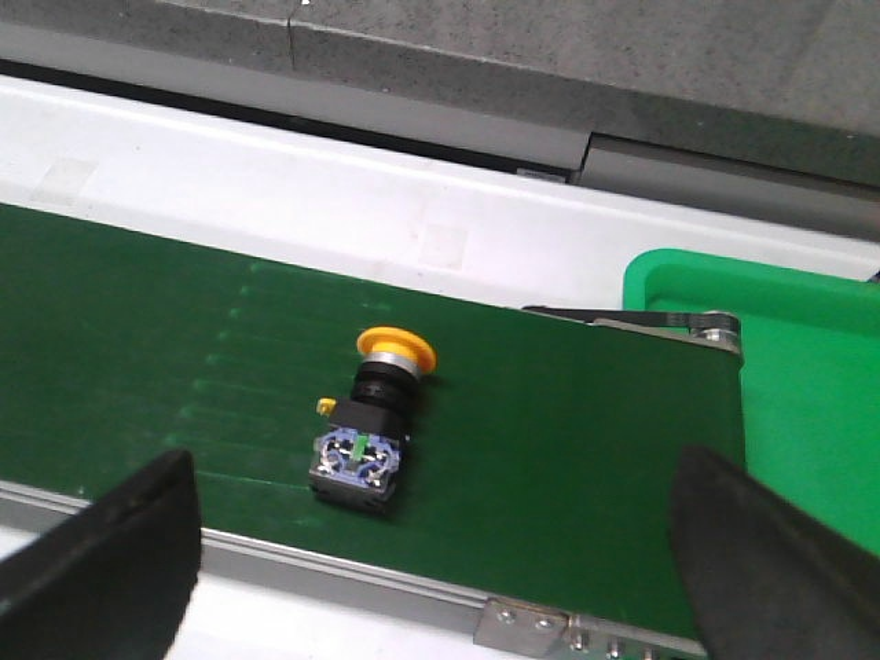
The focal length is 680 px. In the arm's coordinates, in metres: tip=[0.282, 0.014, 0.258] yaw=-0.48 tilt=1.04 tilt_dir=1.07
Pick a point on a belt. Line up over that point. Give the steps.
Belt: at (578, 440)
Where the gripper would land: below the picture
Gap right in the picture ≈ 0.068 m
Gap up in the picture ≈ 0.106 m
Picture right, in the arm's axes = (cos(yaw), sin(yaw)) = (cos(-0.48), sin(-0.48)) = (0.887, -0.462)
Picture up, in the arm's axes = (-sin(yaw), cos(yaw)) = (0.462, 0.887)
Move = gap right × picture right + gap up × picture up = 0.068 × (0.887, -0.462) + 0.106 × (0.462, 0.887) = (0.109, 0.063) m
New position = tip + move = (0.282, 0.014) + (0.109, 0.063) = (0.391, 0.077) m
Length of the move = √(0.109² + 0.063²) = 0.126 m
Lined up before the move (within 0.02 m)? 0.126 ≥ 0.02, so no
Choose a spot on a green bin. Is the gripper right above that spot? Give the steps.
Green bin: at (770, 358)
Where the gripper would land: below the picture
Gap right in the picture ≈ 0.215 m
Gap up in the picture ≈ 0.203 m
Picture right, in the arm's axes = (cos(yaw), sin(yaw)) = (cos(-0.48), sin(-0.48)) = (0.887, -0.462)
Picture up, in the arm's axes = (-sin(yaw), cos(yaw)) = (0.462, 0.887)
Move = gap right × picture right + gap up × picture up = 0.215 × (0.887, -0.462) + 0.203 × (0.462, 0.887) = (0.284, 0.081) m
New position = tip + move = (0.282, 0.014) + (0.284, 0.081) = (0.566, 0.095) m
Length of the move = √(0.284² + 0.081²) = 0.295 m
Lined up (within 0.02 m)? 0.295 ≥ 0.02, so no
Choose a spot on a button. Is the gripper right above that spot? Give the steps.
Button: at (369, 428)
Where the gripper would land: below the picture
Gap right in the picture ≈ -0.028 m
Gap up in the picture ≈ 0.093 m
Picture right, in the arm's axes = (cos(yaw), sin(yaw)) = (cos(-0.48), sin(-0.48)) = (0.887, -0.462)
Picture up, in the arm's axes = (-sin(yaw), cos(yaw)) = (0.462, 0.887)
Move = gap right × picture right + gap up × picture up = -0.028 × (0.887, -0.462) + 0.093 × (0.462, 0.887) = (0.018, 0.095) m
New position = tip + move = (0.282, 0.014) + (0.018, 0.095) = (0.300, 0.109) m
Length of the move = √(0.018² + 0.095²) = 0.097 m
Lined up (within 0.02 m)? 0.097 ≥ 0.02, so no
